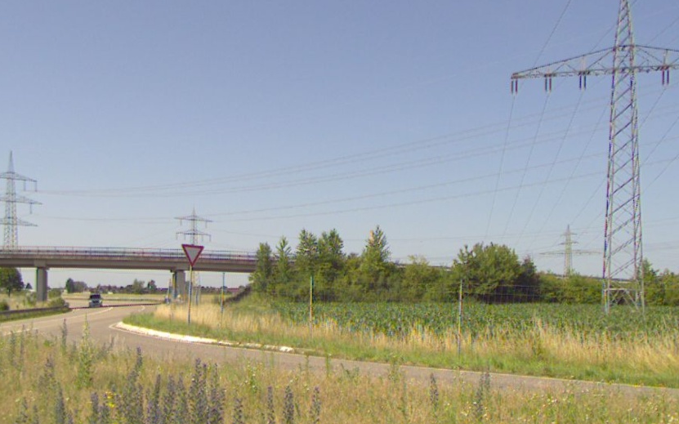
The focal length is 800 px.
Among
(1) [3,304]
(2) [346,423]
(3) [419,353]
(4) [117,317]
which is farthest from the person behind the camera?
(1) [3,304]

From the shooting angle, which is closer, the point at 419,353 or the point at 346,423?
the point at 346,423

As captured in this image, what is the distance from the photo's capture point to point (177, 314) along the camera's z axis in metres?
29.9

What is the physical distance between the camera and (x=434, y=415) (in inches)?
318

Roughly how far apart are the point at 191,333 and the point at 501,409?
55.7 feet

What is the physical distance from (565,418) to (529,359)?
10.4 metres

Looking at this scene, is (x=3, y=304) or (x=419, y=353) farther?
(x=3, y=304)

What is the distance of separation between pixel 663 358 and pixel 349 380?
9.40m

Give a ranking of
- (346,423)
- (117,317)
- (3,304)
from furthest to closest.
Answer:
(3,304), (117,317), (346,423)

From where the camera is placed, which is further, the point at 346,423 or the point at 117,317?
the point at 117,317

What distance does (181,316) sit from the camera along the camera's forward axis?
29471 mm

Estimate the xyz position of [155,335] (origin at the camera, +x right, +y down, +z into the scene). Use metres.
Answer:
(-5.82, 3.72, 24.66)

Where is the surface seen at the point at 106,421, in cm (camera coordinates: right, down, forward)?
(-188, 162, 620)

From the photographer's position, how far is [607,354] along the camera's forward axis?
1783 cm

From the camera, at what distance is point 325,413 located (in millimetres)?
8034

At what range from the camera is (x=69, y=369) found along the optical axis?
10.4 metres

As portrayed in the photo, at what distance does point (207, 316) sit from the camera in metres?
27.4

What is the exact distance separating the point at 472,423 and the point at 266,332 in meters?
15.9

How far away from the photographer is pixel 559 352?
60.1 ft

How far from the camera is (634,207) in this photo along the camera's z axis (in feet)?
261

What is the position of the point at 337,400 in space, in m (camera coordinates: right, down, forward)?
(-0.03, 2.03, 8.90)

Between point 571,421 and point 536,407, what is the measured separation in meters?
0.42

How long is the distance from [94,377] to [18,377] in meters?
1.04
